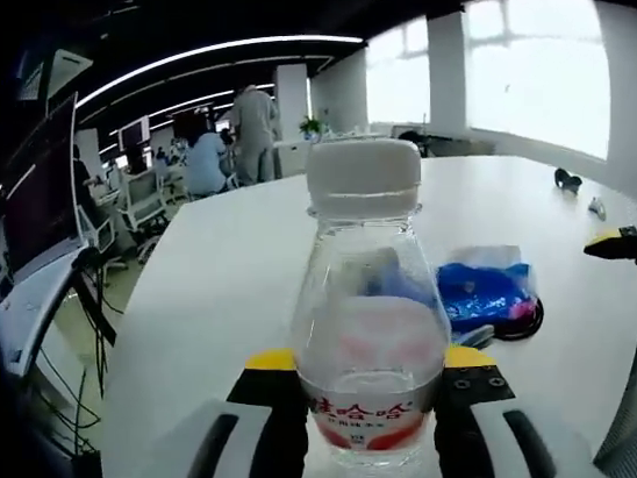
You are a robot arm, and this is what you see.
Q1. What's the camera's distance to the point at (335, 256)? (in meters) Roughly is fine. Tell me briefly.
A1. In this image, the depth of the point at (335, 256) is roughly 0.07 m.

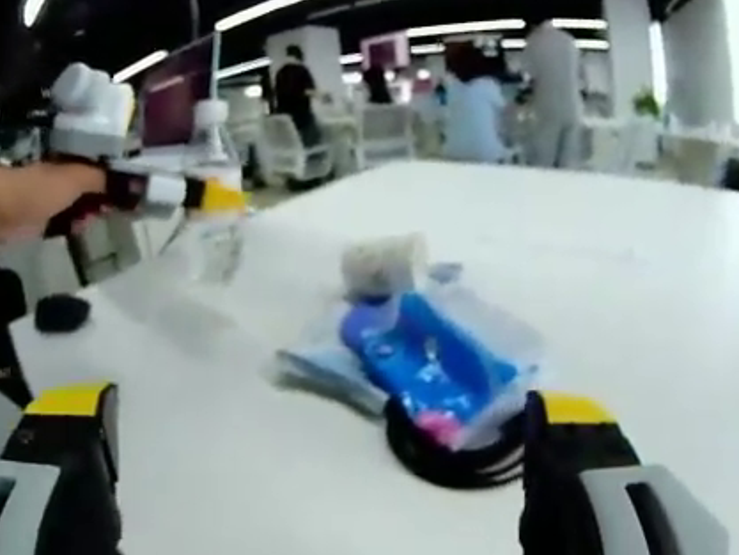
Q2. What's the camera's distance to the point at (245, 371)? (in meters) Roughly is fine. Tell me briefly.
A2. In this image, the depth of the point at (245, 371) is roughly 0.32 m.

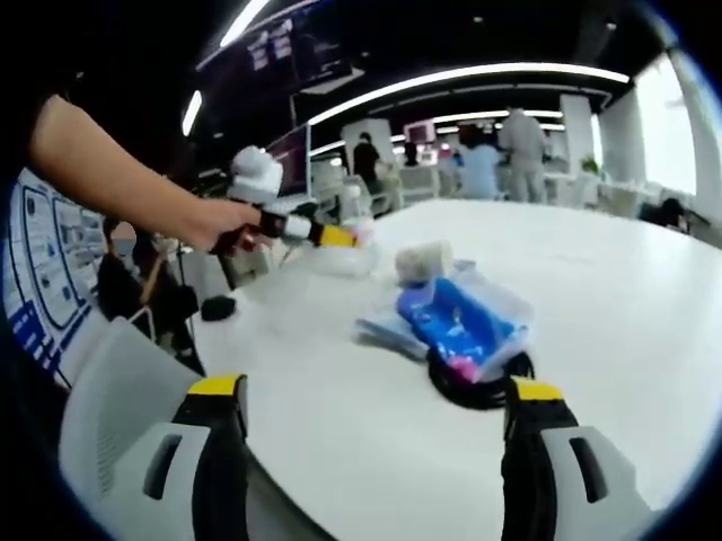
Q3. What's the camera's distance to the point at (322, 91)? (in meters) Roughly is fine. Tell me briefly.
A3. In this image, the depth of the point at (322, 91) is roughly 2.94 m.

